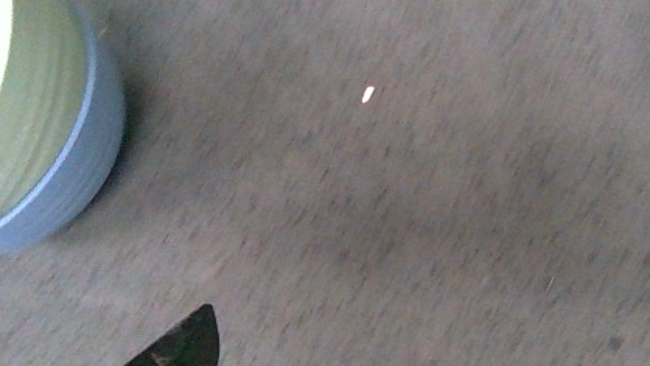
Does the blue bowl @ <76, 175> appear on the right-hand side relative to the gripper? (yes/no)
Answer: no
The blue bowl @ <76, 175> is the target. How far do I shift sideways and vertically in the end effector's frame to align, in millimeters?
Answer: Move 152 millimetres left and 60 millimetres down.
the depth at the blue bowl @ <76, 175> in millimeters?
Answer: Close to 266 millimetres.
